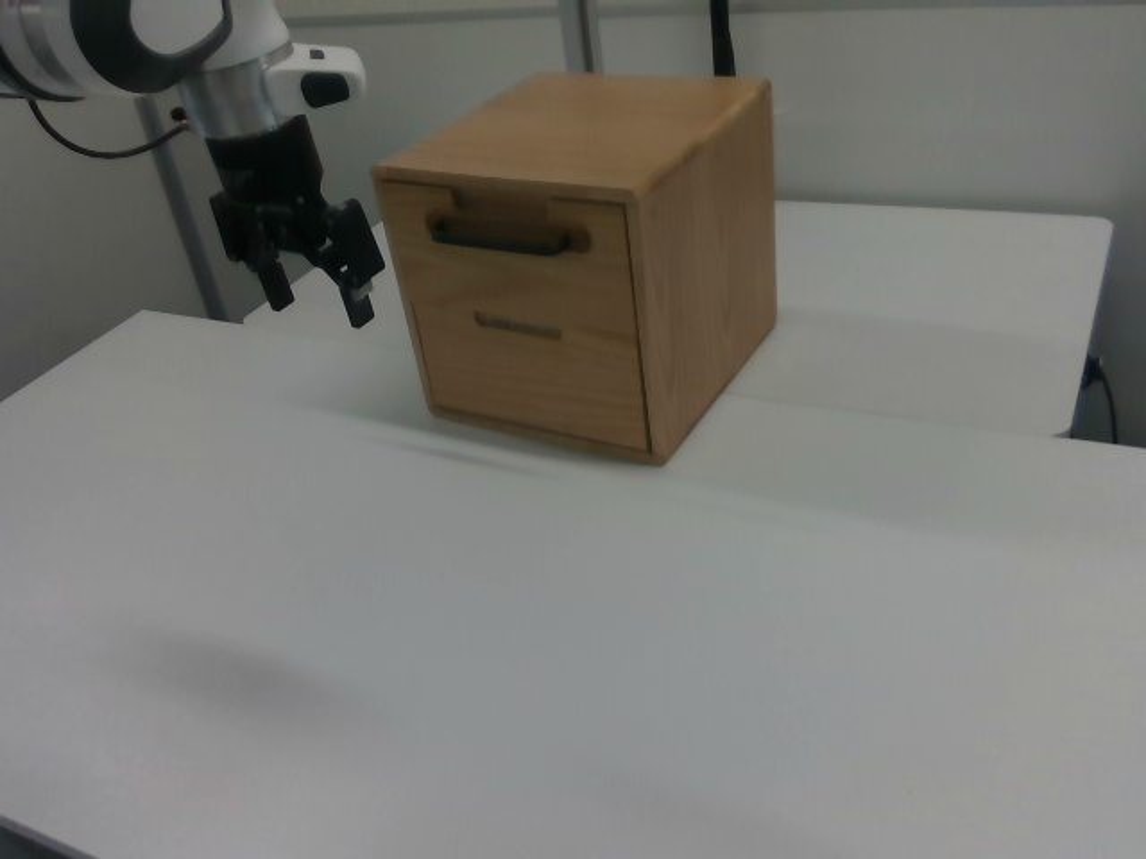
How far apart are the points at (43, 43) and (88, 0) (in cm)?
4.4
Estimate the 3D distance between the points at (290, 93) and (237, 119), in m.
0.041
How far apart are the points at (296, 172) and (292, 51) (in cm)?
8.4
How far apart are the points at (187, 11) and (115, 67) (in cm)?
5.7
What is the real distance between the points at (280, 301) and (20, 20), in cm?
30.9
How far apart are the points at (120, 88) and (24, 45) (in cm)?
6.0
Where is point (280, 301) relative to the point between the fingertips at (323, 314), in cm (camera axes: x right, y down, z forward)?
-4.0, -1.2, 1.6
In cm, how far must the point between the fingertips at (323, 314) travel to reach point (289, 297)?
4.5
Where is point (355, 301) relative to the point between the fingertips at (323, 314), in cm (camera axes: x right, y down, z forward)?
3.6, -0.5, -4.5
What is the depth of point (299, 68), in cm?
75.1
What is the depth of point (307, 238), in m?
0.826
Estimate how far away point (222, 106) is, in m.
0.745
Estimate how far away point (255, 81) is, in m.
0.741
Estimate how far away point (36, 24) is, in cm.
63.7
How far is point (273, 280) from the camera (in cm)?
89.8
